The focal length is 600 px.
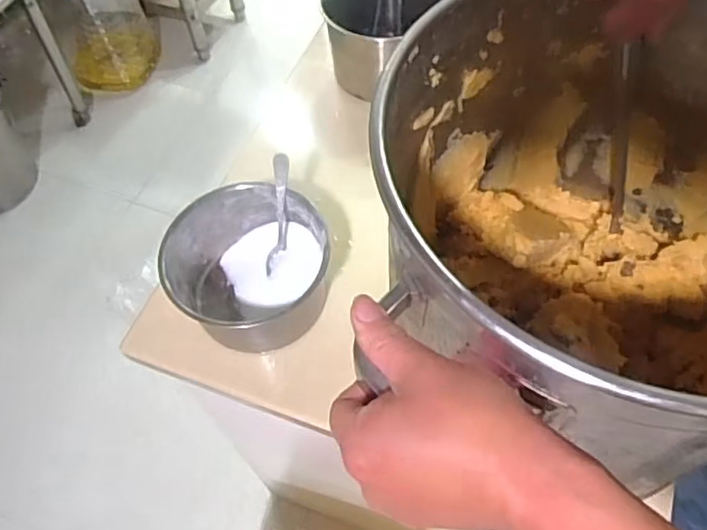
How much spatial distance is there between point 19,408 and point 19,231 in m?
0.526

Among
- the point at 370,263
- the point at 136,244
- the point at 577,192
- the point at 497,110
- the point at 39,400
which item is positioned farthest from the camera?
the point at 136,244

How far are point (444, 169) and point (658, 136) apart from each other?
0.173 metres

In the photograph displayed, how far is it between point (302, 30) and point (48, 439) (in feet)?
5.313

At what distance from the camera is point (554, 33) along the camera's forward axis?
0.431m

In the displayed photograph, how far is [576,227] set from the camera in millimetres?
552

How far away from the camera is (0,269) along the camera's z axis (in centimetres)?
168.8

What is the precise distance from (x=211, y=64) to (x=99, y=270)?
0.756 metres

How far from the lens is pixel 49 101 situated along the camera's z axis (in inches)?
72.33

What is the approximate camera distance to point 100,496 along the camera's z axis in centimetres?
134.7

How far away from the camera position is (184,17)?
1.875m

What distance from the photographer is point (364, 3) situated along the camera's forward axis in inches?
30.74

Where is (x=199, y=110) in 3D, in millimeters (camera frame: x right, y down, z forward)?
(-502, -503, 1950)

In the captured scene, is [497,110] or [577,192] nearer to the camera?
[497,110]

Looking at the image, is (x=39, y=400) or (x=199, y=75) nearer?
(x=39, y=400)

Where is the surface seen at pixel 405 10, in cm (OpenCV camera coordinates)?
(6.7, -32.9, 77.5)

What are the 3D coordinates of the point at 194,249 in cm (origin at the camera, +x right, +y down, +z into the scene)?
(-16.1, -1.6, 60.7)

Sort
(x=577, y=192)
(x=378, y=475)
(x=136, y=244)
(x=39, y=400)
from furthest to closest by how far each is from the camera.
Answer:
(x=136, y=244), (x=39, y=400), (x=577, y=192), (x=378, y=475)

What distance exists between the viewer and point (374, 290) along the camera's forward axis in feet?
2.055

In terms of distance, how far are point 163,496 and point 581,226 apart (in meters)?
1.097

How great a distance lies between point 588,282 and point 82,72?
5.734 feet

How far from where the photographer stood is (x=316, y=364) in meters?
0.581

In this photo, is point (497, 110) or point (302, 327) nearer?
point (497, 110)
